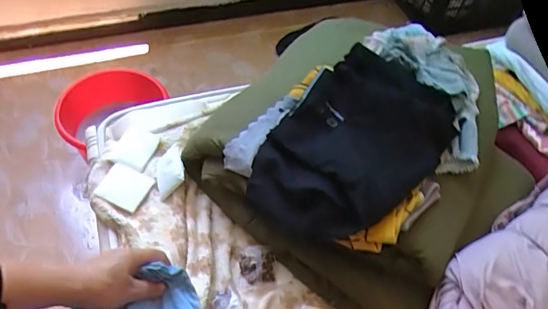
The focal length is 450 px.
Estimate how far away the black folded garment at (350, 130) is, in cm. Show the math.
Opposite edges: (413, 74), (280, 227)
Physical size ≈ 31.4 cm
Size in the image = √((413 - 280)² + (227 - 74)²) = 203 px
Depth = focal length · physical size / size in the image = 450 · 31.4 / 203 = 69.6 cm
